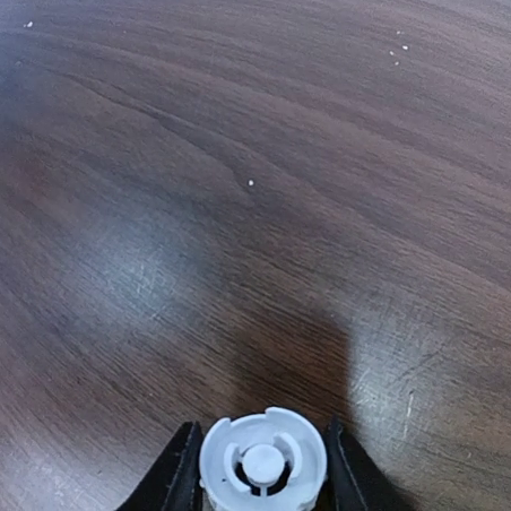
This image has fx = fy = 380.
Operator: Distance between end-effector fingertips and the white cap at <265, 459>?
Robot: ~1.2 centimeters
